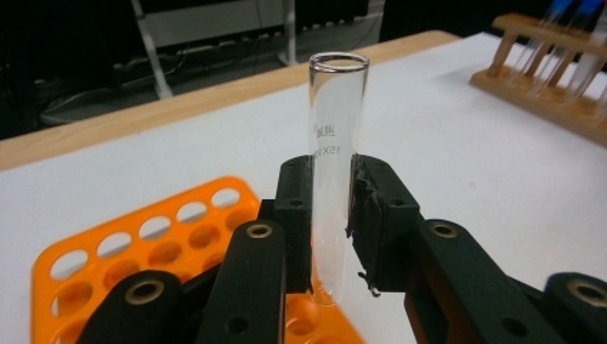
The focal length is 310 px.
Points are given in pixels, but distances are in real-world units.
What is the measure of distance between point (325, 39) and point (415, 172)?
218.8cm

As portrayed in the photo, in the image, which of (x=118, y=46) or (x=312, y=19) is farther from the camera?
(x=312, y=19)

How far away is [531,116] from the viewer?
363 millimetres

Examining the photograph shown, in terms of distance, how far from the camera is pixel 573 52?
357 millimetres

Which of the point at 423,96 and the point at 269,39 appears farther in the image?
the point at 269,39

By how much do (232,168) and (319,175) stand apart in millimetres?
227

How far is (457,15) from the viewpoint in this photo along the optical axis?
1134mm

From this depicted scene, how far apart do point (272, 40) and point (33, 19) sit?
1.31 m

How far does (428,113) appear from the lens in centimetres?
36.6

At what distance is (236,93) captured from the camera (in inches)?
17.22

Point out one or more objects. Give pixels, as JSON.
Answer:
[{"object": "clear glass tube", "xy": [334, 172]}]

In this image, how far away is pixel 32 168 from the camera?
0.29 metres

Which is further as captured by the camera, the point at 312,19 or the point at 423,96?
the point at 312,19

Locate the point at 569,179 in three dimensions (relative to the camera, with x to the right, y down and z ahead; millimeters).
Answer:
(245, 7, 285)

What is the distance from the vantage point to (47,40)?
4.541 ft

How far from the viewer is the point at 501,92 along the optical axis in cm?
38.8

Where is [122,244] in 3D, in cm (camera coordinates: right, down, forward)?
(-10.9, 4.3, 18.6)

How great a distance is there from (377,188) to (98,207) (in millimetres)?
260
